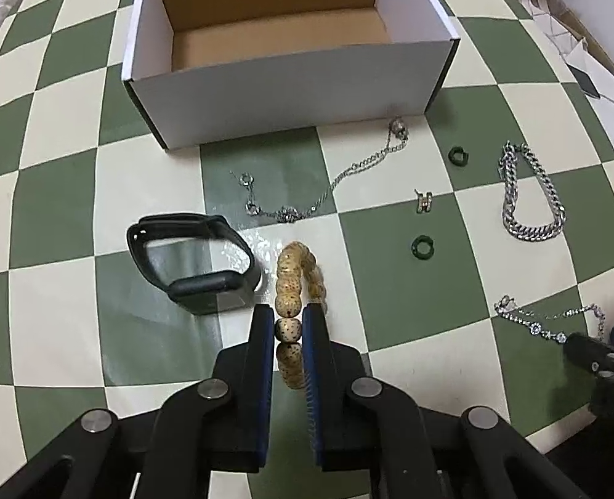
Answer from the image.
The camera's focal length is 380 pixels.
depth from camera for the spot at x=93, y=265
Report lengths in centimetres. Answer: 20.5 cm
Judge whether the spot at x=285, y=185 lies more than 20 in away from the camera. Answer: no
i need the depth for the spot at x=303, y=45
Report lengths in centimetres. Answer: 25.0 cm
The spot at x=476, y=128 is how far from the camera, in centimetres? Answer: 23.5 cm
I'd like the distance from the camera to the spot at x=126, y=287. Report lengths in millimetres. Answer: 202 mm
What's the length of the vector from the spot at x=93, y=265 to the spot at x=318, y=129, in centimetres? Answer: 16.5 cm
